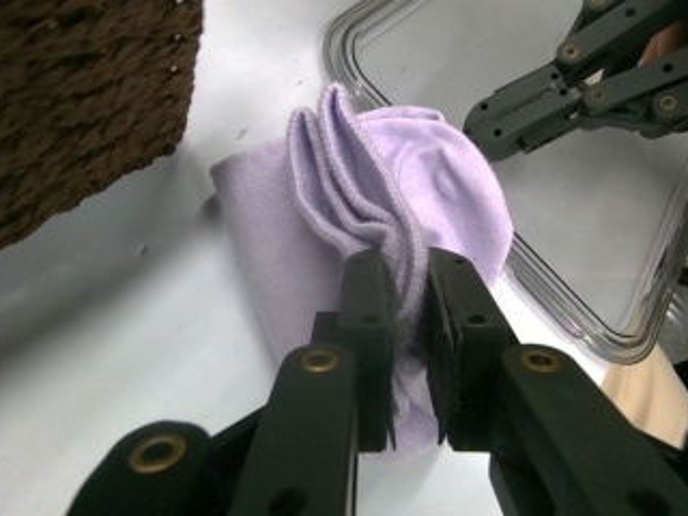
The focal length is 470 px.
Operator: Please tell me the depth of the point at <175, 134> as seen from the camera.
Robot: 14.5 cm.
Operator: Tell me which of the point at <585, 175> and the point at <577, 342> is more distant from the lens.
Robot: The point at <585, 175>.
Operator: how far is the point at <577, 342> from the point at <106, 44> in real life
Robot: 19.7 cm.
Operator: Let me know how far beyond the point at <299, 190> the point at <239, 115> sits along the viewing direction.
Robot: 5.9 cm.
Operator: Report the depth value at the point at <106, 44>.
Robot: 9.4 cm.
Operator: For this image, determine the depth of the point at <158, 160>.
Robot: 15.4 cm.
